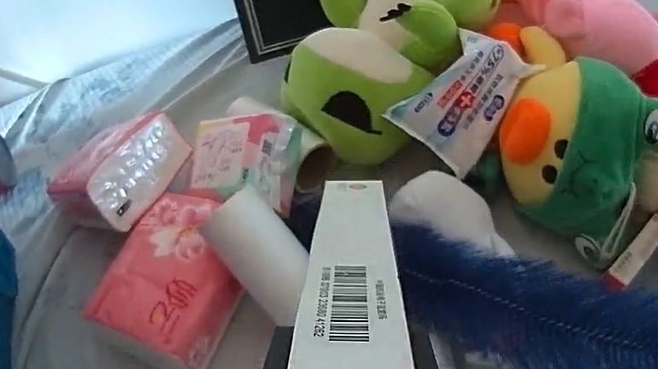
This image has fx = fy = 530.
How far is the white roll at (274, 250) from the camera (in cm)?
33.1
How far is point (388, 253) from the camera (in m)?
0.142
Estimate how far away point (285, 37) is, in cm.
55.2
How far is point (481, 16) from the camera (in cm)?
38.2
